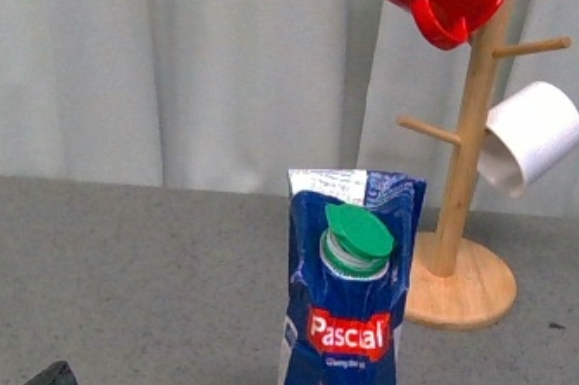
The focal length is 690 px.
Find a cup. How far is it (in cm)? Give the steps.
Location: (533, 130)
Endpoints: (498, 106), (551, 166)
Size in pixels = √((551 − 498)² + (166 − 106)²) = 80 px
Physical size ≈ 6.2 cm
Distance = focal length × physical size ÷ size in pixels = 690 × 6.2 ÷ 80 = 53.5 cm
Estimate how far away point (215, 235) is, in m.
0.653
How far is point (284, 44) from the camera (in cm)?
63.3
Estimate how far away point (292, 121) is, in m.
0.676
